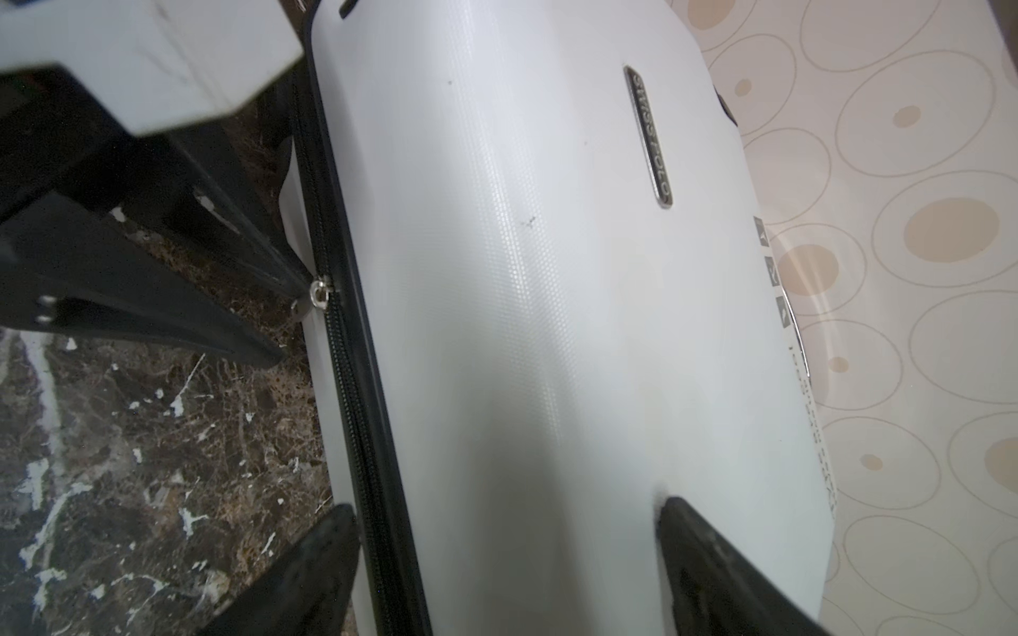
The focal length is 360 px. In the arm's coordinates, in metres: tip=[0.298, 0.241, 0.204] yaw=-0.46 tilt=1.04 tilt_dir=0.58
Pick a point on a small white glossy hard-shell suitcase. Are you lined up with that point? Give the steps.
Small white glossy hard-shell suitcase: at (556, 363)
Spot straight below the gripper: (510, 518)
Error right in the picture ≈ -0.002 m
Error up in the picture ≈ 0.036 m
Picture right, in the arm's axes = (cos(yaw), sin(yaw)) = (cos(-0.46), sin(-0.46)) = (0.896, -0.444)
Picture up, in the arm's axes = (-sin(yaw), cos(yaw)) = (0.444, 0.896)
Move = error right * picture right + error up * picture up = -0.002 * (0.896, -0.444) + 0.036 * (0.444, 0.896) = (0.014, 0.033) m
Target = tip + move = (0.298, 0.241) + (0.014, 0.033) = (0.312, 0.274) m
Length of the move = sqrt(0.014^2 + 0.033^2) = 0.036 m
Lined up (within 0.02 m)? 0.036 >= 0.02, so no
